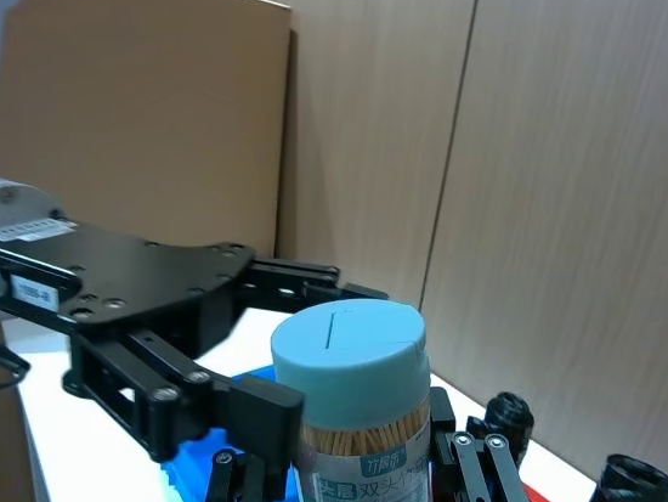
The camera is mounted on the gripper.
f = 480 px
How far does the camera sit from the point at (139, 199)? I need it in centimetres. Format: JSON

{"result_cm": 81.1}

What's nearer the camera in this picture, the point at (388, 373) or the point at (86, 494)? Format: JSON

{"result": "point at (388, 373)"}

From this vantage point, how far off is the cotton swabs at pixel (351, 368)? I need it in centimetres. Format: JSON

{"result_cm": 11.9}

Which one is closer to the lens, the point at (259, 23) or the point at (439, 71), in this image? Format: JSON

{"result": "point at (439, 71)"}

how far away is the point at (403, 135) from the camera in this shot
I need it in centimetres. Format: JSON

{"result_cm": 71.4}

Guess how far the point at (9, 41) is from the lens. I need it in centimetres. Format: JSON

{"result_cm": 63.5}

